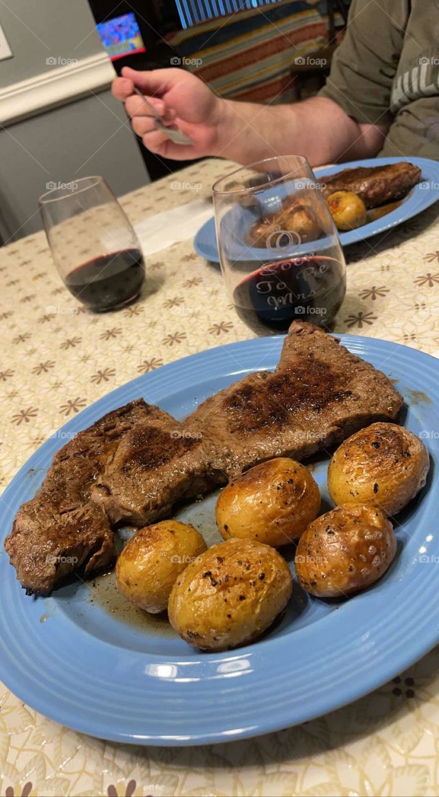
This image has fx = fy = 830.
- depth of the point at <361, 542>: 16.4 inches
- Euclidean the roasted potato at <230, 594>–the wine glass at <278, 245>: 10.7 inches
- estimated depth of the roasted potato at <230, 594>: 16.3 inches
